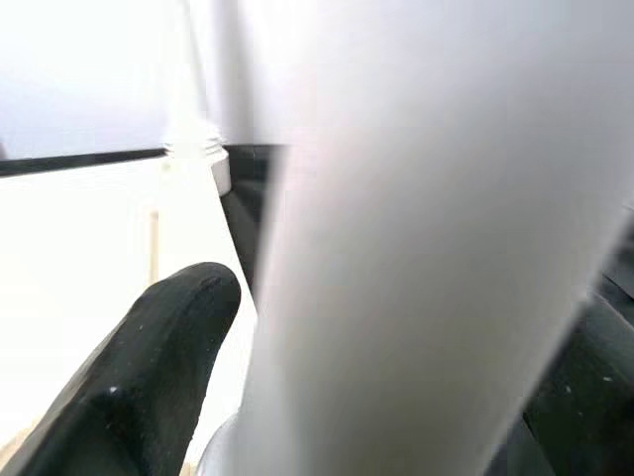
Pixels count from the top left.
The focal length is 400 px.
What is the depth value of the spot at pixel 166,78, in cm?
40.4 cm
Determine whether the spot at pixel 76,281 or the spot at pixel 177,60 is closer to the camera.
the spot at pixel 76,281
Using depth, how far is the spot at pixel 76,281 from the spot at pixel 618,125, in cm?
24.4 cm
